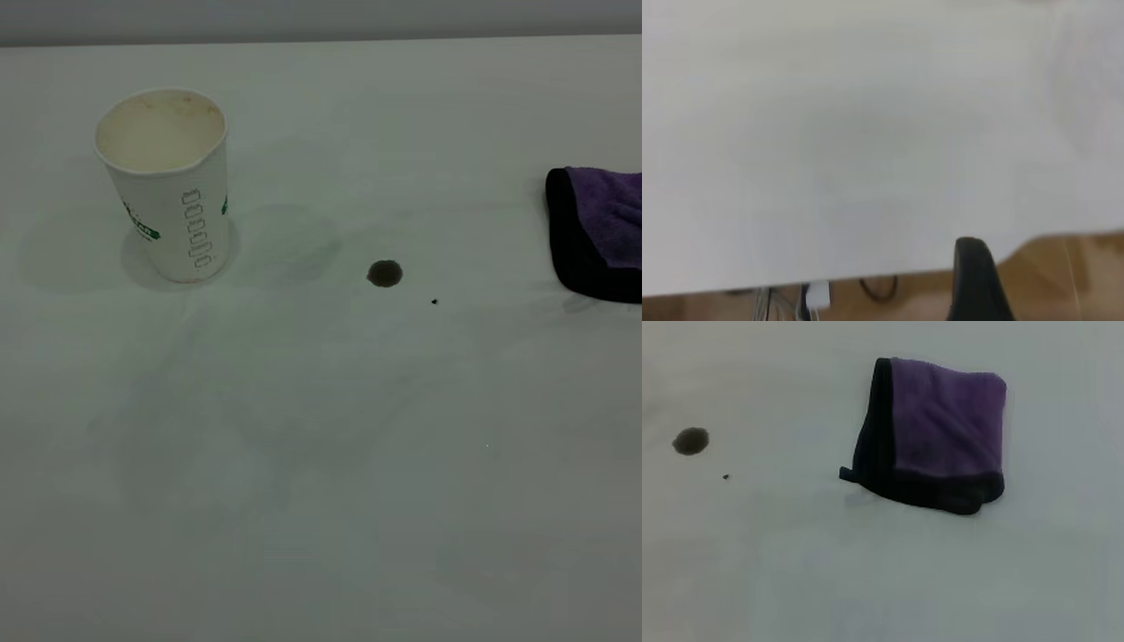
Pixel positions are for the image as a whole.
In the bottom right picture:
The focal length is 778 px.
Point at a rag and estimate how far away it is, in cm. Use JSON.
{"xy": [938, 437], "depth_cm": 58.5}
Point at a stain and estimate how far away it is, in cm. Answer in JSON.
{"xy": [691, 439], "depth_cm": 59.7}
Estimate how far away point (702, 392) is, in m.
0.622
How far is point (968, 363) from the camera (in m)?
0.640
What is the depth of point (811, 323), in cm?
66.2
